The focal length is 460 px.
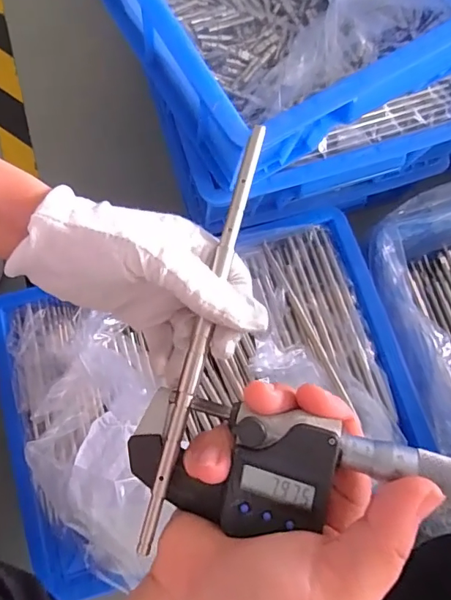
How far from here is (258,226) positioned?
523mm

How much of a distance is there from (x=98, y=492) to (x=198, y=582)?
238 millimetres

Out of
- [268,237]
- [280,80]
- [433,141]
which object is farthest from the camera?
[268,237]

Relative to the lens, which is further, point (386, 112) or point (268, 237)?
point (268, 237)

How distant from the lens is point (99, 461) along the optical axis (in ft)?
1.363

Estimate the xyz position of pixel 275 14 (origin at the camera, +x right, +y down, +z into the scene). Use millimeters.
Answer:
(44, -267, 413)

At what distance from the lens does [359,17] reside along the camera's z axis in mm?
399

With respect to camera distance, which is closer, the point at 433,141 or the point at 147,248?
the point at 147,248

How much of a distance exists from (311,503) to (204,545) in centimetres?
4.8

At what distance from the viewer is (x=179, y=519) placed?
0.218m

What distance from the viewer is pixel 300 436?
0.200 m

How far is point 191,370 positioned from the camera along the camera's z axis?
222mm

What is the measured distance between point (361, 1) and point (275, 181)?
0.563ft

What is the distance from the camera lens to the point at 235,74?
40.0 cm

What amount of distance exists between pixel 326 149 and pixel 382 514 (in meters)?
0.351

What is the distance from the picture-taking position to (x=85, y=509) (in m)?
0.399

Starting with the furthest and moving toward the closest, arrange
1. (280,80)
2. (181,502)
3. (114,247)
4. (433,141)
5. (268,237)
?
(268,237) → (433,141) → (280,80) → (181,502) → (114,247)

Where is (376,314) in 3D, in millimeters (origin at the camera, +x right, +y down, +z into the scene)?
(156, 11, 516)

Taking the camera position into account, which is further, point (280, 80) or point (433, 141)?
point (433, 141)

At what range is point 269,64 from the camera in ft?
1.309

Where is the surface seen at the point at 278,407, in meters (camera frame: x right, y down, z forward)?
(0.021, 0.045, 0.209)

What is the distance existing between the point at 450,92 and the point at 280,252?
230 millimetres
